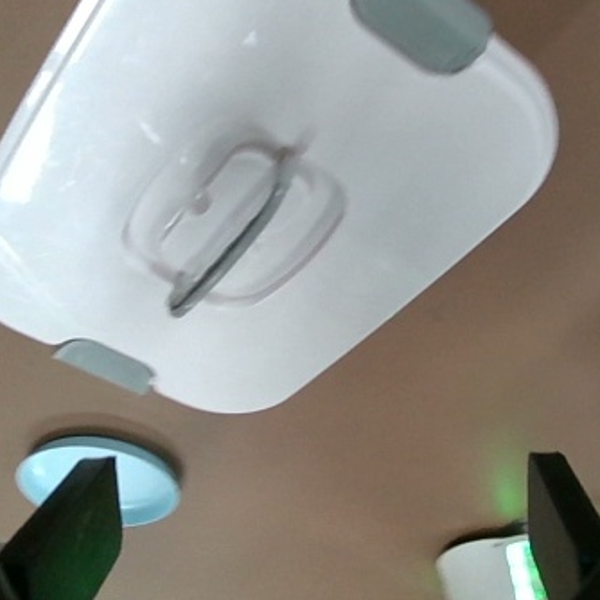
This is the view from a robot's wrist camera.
[request] what move, relative to the hand itself, reaches the box at [259, 211]
[m] Roughly is fine.
[reply] Left by 0.04 m; up by 0.04 m; forward by 0.21 m.
